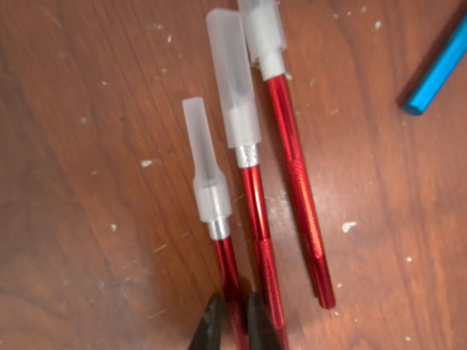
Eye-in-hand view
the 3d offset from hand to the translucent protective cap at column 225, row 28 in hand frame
Left: 0.4 cm, up: 9.9 cm, forward: 3.2 cm.
